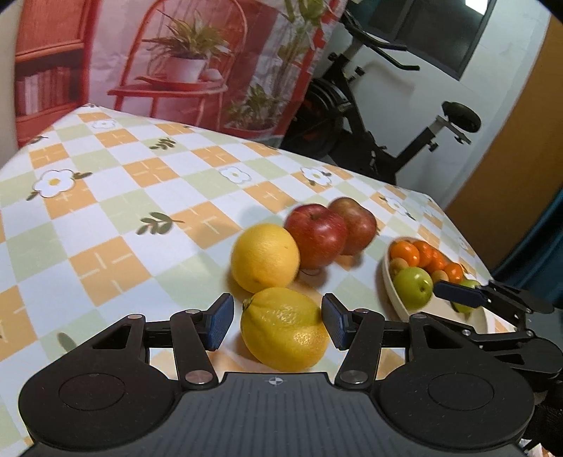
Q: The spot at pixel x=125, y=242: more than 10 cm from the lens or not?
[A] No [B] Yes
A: [B] Yes
